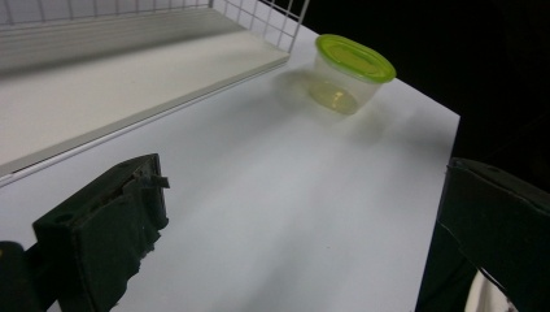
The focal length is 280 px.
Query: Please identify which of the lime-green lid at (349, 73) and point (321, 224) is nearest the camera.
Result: That's point (321, 224).
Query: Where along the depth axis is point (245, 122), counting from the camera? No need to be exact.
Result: Depth: 28 cm.
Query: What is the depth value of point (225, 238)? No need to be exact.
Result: Point (225, 238) sits about 19 cm away.
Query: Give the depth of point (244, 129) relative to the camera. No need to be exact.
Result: It's 28 cm away.
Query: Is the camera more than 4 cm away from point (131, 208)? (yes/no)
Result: Yes
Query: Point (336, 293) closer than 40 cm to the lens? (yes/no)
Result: Yes
